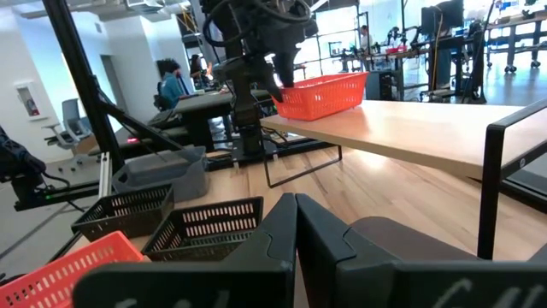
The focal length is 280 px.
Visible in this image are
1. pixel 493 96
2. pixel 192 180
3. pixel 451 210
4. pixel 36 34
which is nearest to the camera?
pixel 451 210

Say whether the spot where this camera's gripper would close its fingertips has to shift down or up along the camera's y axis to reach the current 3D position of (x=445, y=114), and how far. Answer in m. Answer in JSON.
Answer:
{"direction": "up", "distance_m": 0.073}

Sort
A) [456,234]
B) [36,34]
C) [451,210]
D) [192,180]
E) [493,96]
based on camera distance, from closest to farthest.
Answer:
[456,234] → [451,210] → [192,180] → [493,96] → [36,34]

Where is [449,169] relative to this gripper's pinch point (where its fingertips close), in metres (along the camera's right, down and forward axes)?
(0.141, -0.006, 0.125)

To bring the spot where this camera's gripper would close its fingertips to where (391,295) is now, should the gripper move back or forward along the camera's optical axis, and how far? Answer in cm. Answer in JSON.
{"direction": "back", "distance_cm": 7.3}

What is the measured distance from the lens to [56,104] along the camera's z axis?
380.4 cm

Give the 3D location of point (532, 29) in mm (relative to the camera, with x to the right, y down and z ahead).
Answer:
(3554, -1716, 3749)

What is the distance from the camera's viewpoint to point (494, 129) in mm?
194

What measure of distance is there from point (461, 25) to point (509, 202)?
12.688 feet

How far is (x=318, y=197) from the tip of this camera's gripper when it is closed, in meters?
0.417

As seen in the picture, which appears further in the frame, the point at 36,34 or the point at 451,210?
the point at 36,34

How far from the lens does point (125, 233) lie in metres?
0.479

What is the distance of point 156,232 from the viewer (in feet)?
1.282

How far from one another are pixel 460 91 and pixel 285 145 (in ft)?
12.786

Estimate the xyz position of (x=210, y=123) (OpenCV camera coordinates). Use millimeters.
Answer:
(-242, -125, 1093)

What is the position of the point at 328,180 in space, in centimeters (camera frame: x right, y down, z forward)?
(11.8, 5.1, 57.4)

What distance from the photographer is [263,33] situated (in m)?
0.392

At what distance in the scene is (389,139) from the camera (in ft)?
0.988

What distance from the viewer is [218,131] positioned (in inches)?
43.68

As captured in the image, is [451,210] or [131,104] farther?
[131,104]

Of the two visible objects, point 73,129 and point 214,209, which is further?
point 73,129

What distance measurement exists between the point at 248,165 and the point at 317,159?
18.3 centimetres

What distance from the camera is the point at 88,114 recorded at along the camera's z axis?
661mm

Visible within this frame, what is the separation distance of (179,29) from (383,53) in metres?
3.071

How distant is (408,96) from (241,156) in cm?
424.5

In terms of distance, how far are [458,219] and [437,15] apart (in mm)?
3970

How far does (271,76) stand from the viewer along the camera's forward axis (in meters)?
0.435
